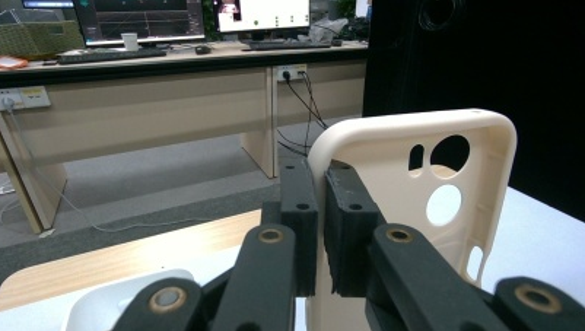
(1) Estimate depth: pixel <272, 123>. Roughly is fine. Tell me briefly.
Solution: 6 ft.
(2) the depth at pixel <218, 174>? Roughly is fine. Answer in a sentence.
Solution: The camera is 7 ft from pixel <218, 174>.
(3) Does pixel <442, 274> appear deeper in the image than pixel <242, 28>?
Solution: Nope
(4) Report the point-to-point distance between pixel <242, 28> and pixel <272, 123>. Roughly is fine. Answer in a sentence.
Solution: They're about 2 ft apart.
